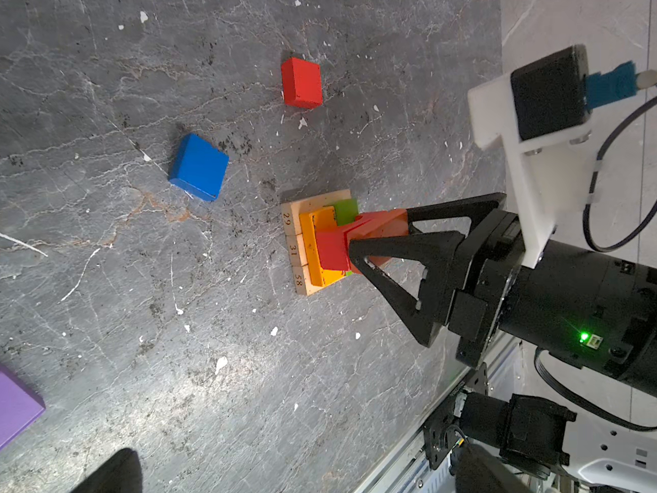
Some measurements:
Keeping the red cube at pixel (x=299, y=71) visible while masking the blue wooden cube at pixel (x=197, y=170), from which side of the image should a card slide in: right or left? left
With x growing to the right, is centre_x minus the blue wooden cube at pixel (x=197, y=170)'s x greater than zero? yes
